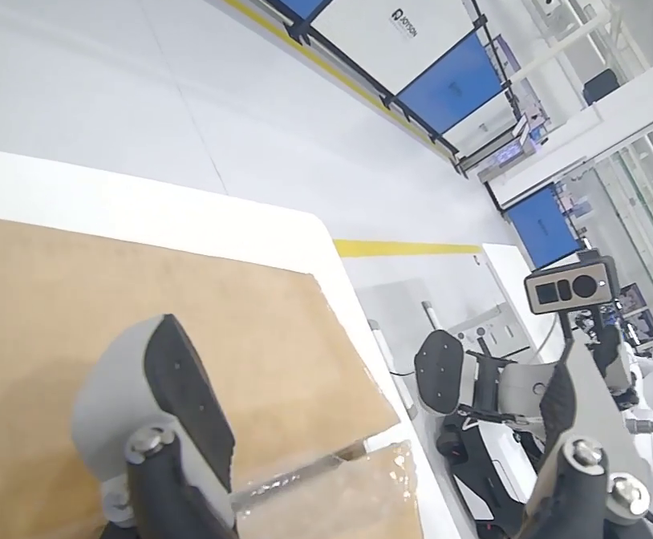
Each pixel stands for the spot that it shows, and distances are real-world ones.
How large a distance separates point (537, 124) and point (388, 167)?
4862 millimetres

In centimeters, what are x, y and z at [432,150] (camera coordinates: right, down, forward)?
(132.2, -147.3, 486.2)

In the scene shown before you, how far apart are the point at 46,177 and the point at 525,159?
788.9 cm

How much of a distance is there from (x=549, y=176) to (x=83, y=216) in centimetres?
780.2

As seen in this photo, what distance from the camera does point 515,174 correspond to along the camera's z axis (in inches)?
277.46

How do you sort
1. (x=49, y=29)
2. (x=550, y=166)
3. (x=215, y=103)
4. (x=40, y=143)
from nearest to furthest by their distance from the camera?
(x=40, y=143)
(x=49, y=29)
(x=215, y=103)
(x=550, y=166)

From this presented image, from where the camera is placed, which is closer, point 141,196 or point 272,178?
point 141,196

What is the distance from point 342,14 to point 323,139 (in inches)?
41.57

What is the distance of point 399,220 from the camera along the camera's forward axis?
9.556ft

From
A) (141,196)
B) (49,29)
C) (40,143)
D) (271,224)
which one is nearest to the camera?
(141,196)

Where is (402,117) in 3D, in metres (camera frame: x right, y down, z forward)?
(0.840, -1.665, 4.392)

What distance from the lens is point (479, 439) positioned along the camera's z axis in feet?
5.09

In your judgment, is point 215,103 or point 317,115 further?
point 317,115

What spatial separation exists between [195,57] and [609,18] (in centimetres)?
815.5

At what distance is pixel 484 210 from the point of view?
19.619ft

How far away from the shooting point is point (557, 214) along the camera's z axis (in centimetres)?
687.9

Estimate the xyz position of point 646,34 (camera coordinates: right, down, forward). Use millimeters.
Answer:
(5668, -4284, 6461)

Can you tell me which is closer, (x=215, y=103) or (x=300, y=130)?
(x=215, y=103)

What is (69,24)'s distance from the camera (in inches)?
54.14

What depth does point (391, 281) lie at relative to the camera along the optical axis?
2299 mm

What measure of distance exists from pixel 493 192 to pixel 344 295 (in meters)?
7.55

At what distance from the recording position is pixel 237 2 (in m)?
2.43

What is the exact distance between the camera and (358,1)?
9.385 ft
